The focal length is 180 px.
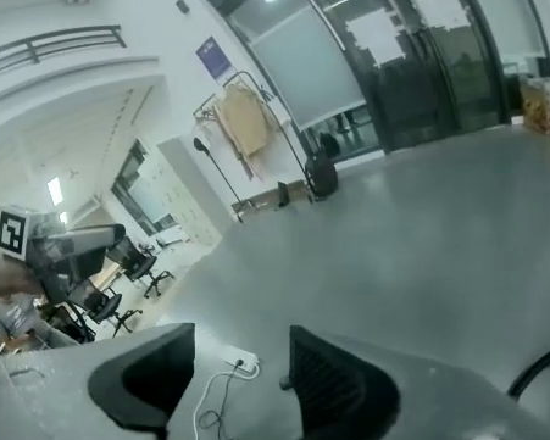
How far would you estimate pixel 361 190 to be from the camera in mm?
1679

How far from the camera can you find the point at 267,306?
1079mm

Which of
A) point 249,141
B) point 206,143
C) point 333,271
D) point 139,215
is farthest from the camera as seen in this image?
point 139,215

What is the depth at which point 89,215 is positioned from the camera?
4.28 meters

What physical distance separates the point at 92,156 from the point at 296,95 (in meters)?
4.08

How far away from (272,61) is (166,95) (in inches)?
60.21

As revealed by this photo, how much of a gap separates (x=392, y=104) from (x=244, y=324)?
2496 mm

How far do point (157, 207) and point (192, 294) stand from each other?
13.045 ft

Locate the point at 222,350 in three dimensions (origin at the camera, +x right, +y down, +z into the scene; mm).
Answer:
(-285, 770, 903)

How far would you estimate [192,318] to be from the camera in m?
1.25

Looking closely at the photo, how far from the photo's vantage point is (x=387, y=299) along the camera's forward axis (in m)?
0.79

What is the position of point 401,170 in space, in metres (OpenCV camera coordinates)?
(1.218, -0.479, 1.621)

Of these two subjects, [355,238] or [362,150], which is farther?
[362,150]

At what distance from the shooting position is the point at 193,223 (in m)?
2.98

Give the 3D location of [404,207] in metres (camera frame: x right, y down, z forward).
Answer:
(0.924, -0.095, 1.222)

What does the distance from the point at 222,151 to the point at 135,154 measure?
269.9cm

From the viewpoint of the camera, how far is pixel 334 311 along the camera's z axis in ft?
2.84

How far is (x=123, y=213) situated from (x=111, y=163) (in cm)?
244.7

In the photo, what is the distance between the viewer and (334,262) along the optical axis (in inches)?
44.85

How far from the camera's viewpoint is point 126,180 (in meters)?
4.20

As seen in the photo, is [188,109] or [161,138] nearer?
[188,109]

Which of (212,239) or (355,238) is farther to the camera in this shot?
(212,239)

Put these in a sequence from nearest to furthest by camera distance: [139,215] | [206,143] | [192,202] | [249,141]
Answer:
[249,141] → [206,143] → [192,202] → [139,215]
